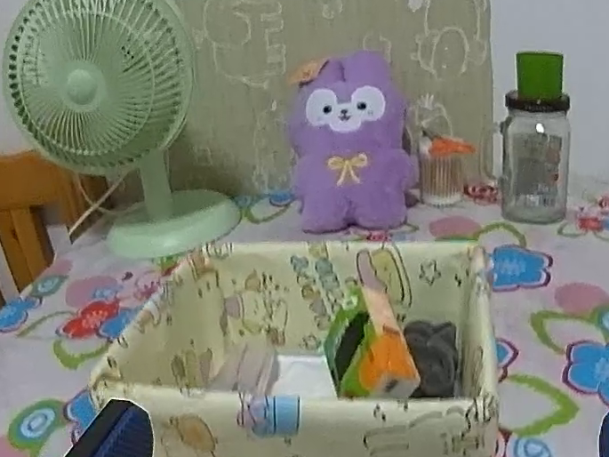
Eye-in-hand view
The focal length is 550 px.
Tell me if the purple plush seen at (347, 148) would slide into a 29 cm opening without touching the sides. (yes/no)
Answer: Yes
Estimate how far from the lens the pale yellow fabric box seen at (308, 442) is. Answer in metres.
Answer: 0.227 m
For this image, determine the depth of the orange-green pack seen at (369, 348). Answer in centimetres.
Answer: 28.1 cm
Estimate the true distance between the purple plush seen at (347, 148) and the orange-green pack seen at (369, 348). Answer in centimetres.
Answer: 34.7 cm
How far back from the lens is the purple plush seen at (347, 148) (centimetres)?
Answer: 58.7 cm
